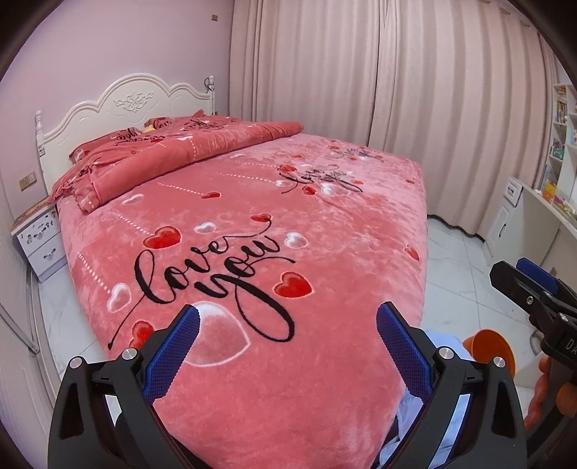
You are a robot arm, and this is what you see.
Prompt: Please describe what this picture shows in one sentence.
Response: The picture shows a large bed with a white headboard and a pinkish-red cover printed with hearts and black script lettering, in front of long pale curtains, with dark blue and black gripper fingers in the foreground.

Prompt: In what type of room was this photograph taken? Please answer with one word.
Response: Bedroom

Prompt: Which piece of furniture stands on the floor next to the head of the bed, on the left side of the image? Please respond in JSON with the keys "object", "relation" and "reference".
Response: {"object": "white nightstand", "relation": "next to", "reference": "bed"}

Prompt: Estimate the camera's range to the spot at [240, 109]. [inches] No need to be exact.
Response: 81

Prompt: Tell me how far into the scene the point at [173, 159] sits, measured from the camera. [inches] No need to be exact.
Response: 31

